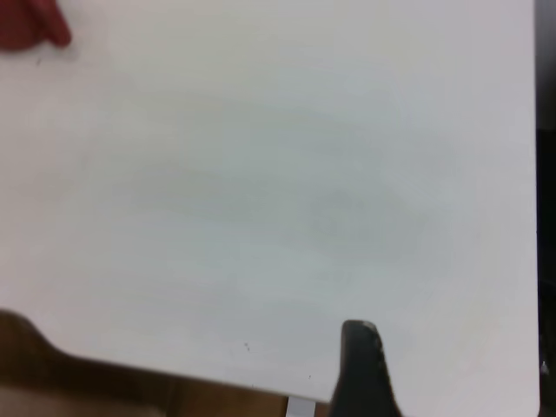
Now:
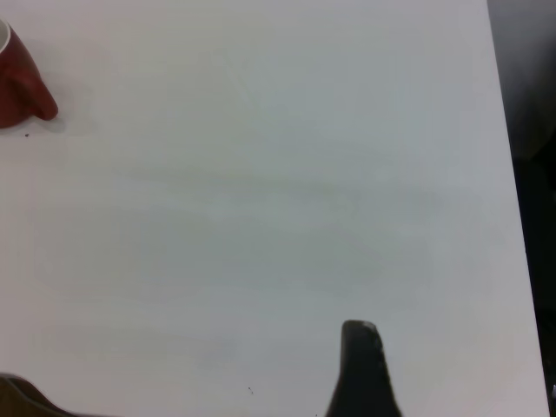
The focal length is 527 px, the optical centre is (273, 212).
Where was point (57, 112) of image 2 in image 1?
[72, 38]
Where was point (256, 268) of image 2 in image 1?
[265, 227]
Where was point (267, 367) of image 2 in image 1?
[266, 327]
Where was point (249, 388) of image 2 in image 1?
[247, 346]
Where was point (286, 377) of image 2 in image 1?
[284, 339]
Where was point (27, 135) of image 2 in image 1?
[39, 61]
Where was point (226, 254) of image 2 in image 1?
[235, 209]
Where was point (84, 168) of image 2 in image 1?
[96, 102]
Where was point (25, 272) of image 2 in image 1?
[30, 205]
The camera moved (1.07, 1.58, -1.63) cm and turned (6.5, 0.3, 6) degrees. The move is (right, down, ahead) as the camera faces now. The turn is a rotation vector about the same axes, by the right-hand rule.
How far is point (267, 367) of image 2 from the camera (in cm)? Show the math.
Same point in image 1: (266, 327)
Lens distortion: small
Corrected for the turn = (266, 327) rotated by (-6.5, -0.3, -6) degrees = (279, 392)
Parallax in y = 392 − 367 = 25 px
Pixels from centre = 392 − 212 = 180 px
Depth = (focal length × move down − pixels from centre × move ahead) / parallax = (527 × 1.58 − 180 × (-1.63)) / 25 = (832.66 − (-293.4)) / 25 = 1126.06 / 25 = 45.0 cm
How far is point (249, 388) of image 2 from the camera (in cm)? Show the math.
Same point in image 1: (247, 346)
Lens distortion: small
Corrected for the turn = (247, 346) rotated by (-6.5, -0.3, -6) degrees = (261, 414)
Parallax in y = 414 − 388 = 26 px
Pixels from centre = 414 − 212 = 202 px
Depth = (focal length × move down − pixels from centre × move ahead) / parallax = (527 × 1.58 − 202 × (-1.63)) / 26 = (832.66 − (-329.26)) / 26 = 1161.92 / 26 = 44.7 cm
